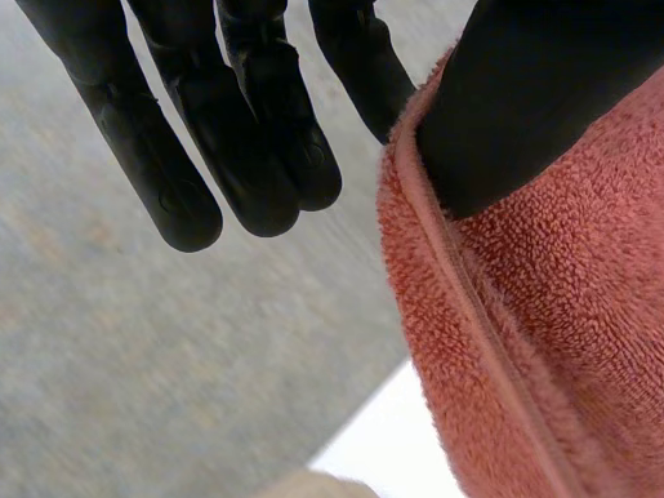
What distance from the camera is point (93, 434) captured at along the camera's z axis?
0.613 meters

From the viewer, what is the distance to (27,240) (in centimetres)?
59.6

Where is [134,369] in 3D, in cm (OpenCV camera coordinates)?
(-24.6, 15.0, 62.8)

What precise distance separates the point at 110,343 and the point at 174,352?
78 mm

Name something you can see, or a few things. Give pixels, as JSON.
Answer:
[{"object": "towel", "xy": [595, 355]}]

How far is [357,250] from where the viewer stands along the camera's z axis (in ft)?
2.359

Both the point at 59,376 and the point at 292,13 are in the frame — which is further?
the point at 292,13

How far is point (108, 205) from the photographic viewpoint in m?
0.624

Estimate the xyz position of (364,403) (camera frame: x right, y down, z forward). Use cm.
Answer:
(4.5, 21.6, 71.3)

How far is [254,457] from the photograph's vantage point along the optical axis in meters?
0.670

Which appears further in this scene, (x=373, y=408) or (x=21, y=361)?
(x=373, y=408)

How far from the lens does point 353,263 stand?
2.354ft

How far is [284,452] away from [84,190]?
426 mm

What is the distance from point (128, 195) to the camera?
63.0cm

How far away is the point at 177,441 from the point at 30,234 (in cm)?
31.3

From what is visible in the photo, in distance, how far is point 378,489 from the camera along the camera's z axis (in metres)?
0.530

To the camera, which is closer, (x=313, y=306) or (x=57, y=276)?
(x=57, y=276)

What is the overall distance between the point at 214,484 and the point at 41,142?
1.575ft
